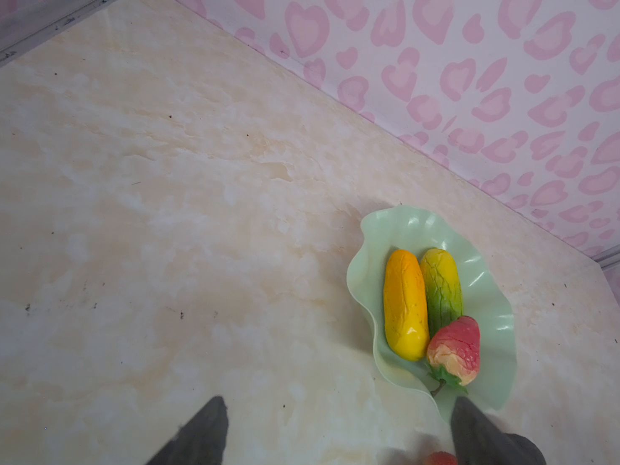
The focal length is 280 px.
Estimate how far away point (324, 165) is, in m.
0.414
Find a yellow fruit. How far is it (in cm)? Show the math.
Position in the image: (404, 289)
Endpoints: (384, 307), (426, 303)
Span in pixels = √((426 - 384)² + (307 - 303)²) = 42 px
Real span ≈ 4.6 cm
Distance from the camera = focal length × real span / span in pixels = 280 × 4.6 / 42 = 30.7 cm
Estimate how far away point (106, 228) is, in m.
0.243
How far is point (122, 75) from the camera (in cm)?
32.3
